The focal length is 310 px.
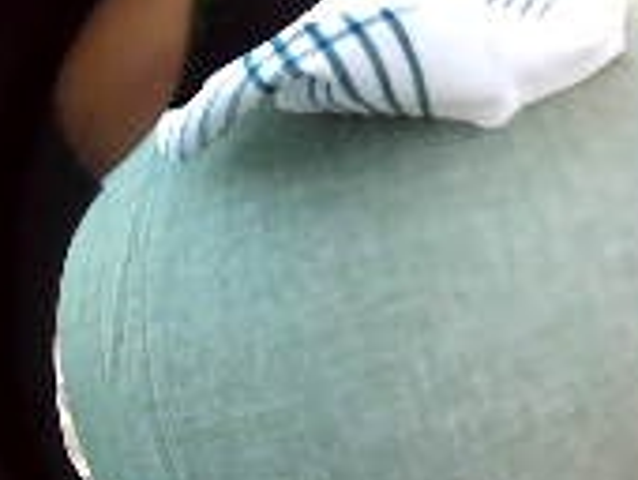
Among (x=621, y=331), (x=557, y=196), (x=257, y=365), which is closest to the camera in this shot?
(x=621, y=331)

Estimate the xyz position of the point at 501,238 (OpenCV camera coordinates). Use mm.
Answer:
(73, -1, 110)

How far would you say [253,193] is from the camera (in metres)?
0.174

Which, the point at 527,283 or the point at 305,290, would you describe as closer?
the point at 527,283

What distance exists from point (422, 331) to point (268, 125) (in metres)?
0.150

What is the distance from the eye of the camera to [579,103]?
11.3 cm

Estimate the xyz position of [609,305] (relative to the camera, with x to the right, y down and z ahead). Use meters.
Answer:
(0.112, 0.027, 0.081)

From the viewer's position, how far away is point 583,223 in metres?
0.095

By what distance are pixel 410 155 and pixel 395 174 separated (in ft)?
0.039

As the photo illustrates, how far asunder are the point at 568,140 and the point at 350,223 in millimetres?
113

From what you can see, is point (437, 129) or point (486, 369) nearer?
point (486, 369)

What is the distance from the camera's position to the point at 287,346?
0.453 ft

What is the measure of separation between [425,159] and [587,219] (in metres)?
0.080

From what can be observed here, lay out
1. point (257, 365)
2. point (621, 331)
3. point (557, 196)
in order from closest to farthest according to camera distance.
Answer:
point (621, 331)
point (557, 196)
point (257, 365)

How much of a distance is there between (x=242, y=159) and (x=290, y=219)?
0.061 metres

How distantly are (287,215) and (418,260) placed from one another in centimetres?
7.1

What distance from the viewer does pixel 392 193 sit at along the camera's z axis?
13.8 centimetres

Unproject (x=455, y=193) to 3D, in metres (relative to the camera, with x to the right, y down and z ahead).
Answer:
(0.058, -0.021, 0.125)

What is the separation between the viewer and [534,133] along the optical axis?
117mm

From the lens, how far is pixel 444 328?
0.362 feet

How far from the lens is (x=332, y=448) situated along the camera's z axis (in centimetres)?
11.7

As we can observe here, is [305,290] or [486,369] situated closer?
[486,369]

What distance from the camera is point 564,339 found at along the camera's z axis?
0.087 meters
